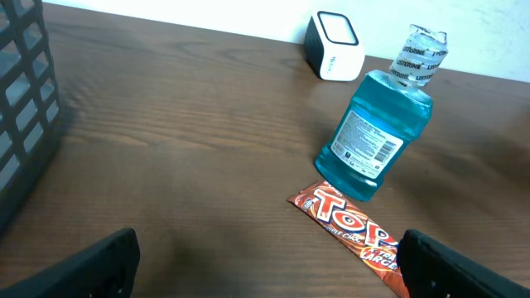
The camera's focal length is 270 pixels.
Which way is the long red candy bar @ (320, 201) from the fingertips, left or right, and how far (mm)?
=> right 57 millimetres
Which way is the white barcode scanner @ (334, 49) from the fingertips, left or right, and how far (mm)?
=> right 116 millimetres
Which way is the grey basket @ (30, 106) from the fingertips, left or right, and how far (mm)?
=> left 178 millimetres
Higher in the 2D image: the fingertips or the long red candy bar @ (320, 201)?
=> the long red candy bar @ (320, 201)
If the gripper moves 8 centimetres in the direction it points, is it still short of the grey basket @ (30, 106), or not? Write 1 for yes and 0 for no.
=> 1
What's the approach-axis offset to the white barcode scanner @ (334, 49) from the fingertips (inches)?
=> 16.7 inches
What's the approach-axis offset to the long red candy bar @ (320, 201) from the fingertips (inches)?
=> 6.3 inches
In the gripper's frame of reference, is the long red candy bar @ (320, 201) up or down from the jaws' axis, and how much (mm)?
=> down 101 millimetres
